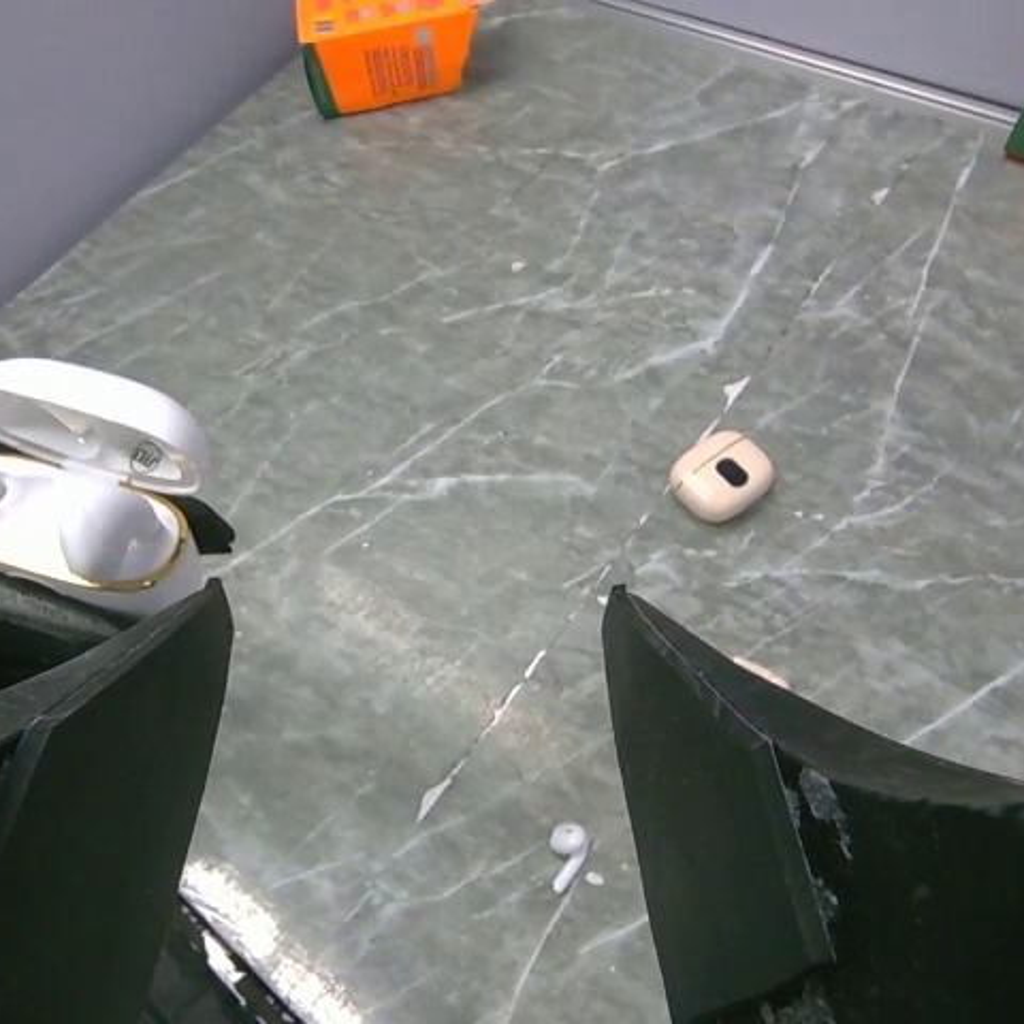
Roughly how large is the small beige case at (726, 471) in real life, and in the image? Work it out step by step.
Actual size ≈ 5.2 cm
Edge pixels: (689, 509), (753, 445)
Size in pixels = √((753 - 689)² + (509 - 445)²) = 91 px
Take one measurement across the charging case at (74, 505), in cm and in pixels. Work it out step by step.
Actual size ≈ 4.2 cm
Edge pixels: (55, 589), (105, 375)
Size in pixels = √((105 - 55)² + (589 - 375)²) = 220 px
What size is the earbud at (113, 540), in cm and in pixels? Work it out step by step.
Actual size ≈ 1.8 cm
Edge pixels: (69, 569), (154, 514)
Size in pixels = √((154 - 69)² + (569 - 514)²) = 101 px
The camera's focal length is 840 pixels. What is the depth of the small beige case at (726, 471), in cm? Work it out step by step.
Depth = focal length · actual size / size in pixels = 840 · 5.2 / 91 = 48.0 cm
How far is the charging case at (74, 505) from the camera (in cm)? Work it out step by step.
Depth = focal length · actual size / size in pixels = 840 · 4.2 / 220 = 16.0 cm
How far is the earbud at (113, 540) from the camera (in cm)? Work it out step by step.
Depth = focal length · actual size / size in pixels = 840 · 1.8 / 101 = 15.0 cm
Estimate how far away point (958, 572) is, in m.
0.44
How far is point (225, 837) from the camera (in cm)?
43.2
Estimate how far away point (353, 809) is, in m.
0.43
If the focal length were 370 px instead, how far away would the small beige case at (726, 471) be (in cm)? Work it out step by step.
Depth = focal length · actual size / size in pixels = 370 · 5.2 / 91 = 21.1 cm
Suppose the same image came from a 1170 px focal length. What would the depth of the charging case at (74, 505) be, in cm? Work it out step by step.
Depth = focal length · actual size / size in pixels = 1170 · 4.2 / 220 = 22.3 cm
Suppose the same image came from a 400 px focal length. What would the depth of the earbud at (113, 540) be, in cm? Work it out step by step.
Depth = focal length · actual size / size in pixels = 400 · 1.8 / 101 = 7.1 cm
